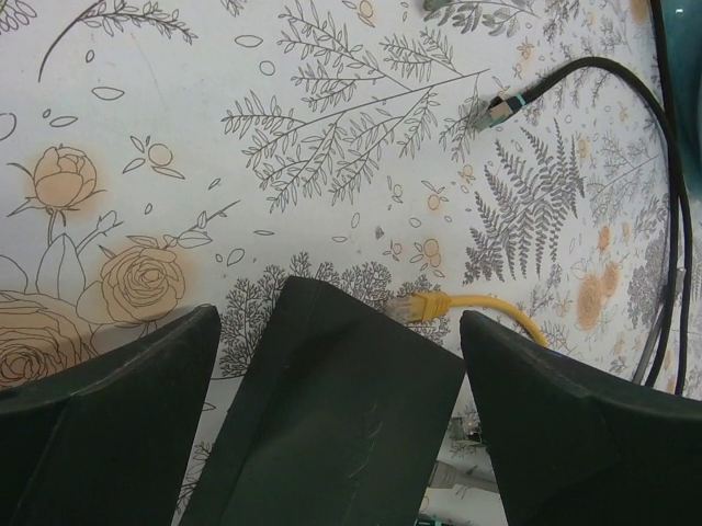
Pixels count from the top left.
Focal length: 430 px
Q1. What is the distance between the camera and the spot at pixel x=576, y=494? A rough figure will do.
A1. Approximately 3 inches.

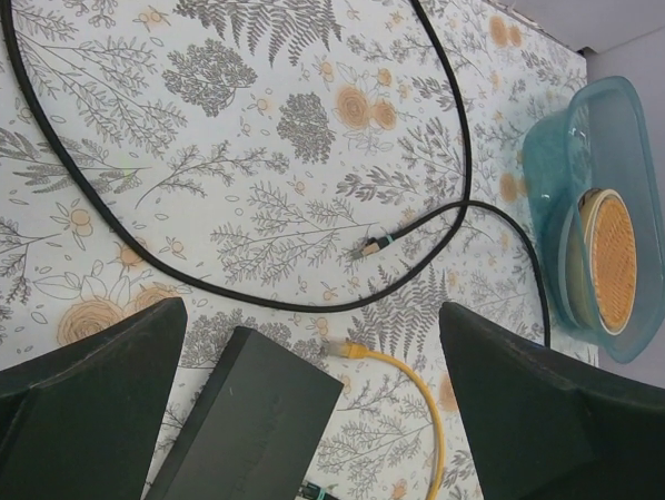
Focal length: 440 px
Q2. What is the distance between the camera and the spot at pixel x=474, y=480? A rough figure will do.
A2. Approximately 20 inches.

